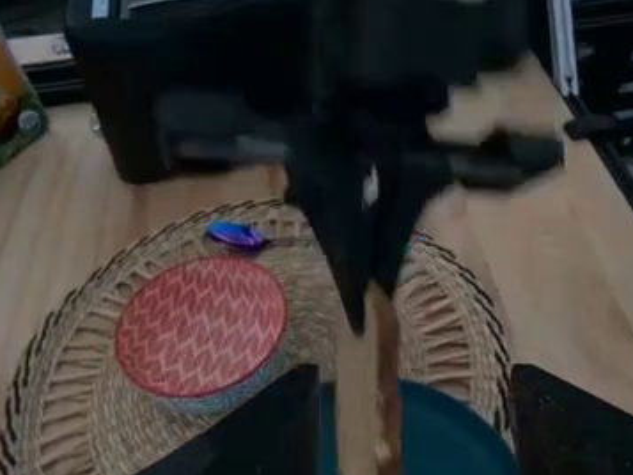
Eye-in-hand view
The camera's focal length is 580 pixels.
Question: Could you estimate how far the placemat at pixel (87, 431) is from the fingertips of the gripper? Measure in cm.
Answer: Roughly 38.0 centimetres.

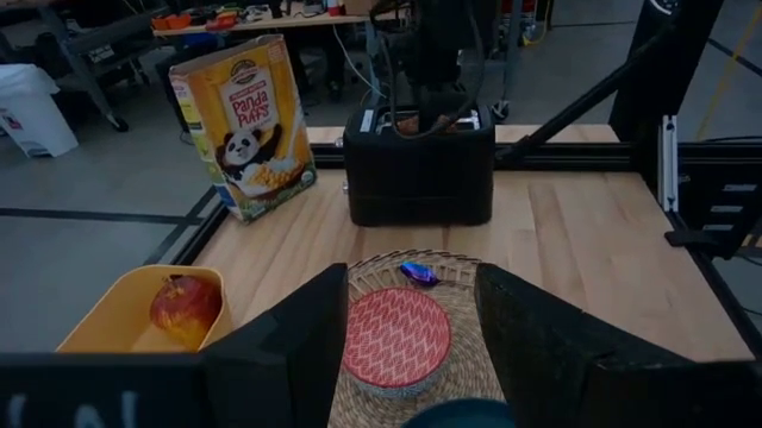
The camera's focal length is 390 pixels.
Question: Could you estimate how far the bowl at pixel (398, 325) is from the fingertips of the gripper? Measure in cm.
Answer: Roughly 31.0 centimetres.

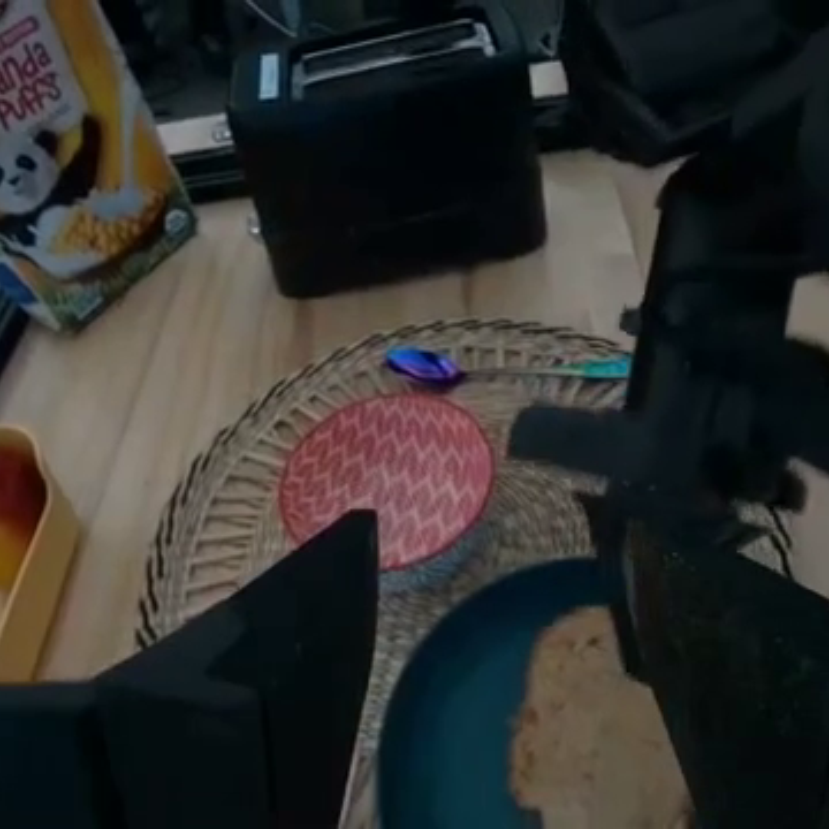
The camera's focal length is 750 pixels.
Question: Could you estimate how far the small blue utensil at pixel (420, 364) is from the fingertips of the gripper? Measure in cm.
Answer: Roughly 41.6 centimetres.

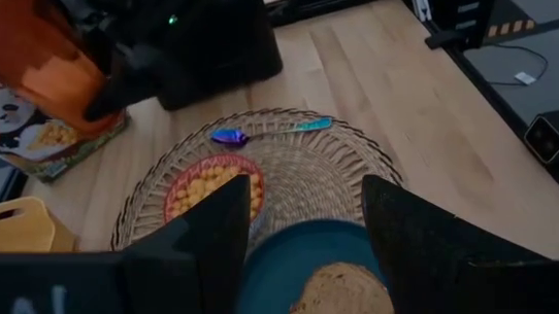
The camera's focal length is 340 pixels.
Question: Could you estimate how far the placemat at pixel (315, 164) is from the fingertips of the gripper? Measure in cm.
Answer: Roughly 34.1 centimetres.

